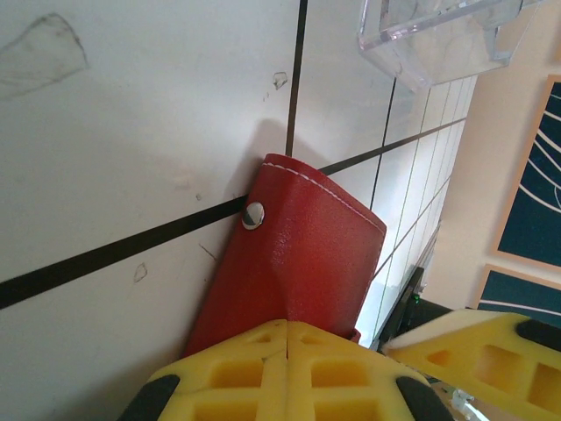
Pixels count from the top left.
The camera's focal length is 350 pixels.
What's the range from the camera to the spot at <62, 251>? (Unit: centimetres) 5.1
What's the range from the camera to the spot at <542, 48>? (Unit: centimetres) 55.5
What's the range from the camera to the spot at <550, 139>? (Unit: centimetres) 58.4
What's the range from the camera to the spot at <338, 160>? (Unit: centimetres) 13.6
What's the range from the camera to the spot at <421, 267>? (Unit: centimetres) 53.5
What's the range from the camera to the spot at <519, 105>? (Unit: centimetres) 58.9
